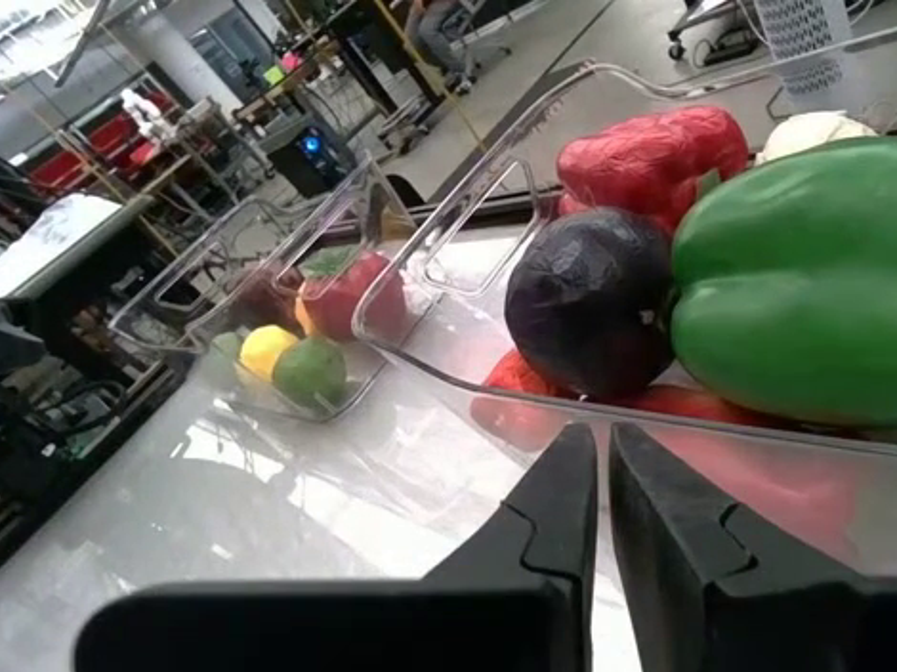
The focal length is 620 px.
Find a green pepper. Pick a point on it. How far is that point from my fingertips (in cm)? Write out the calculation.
Where the fingertips would meet: at (600, 451), depth ≈ 10.9 cm
Green pepper: at (840, 287), depth ≈ 14.8 cm
Forward = object depth - fingertip depth = 14.8 - 10.9 = 3.9 cm
Right of the fingertips ≈ 6.2 cm
Down from the fingertips ≈ -3.3 cm
Distance = sqrt(forward^2 + right^2 + down^2) = sqrt(3.9^2 + 6.2^2 + (-3.3)^2) = 8.0 cm
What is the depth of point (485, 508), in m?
0.28
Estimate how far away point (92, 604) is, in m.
0.40
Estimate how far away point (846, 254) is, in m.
0.15
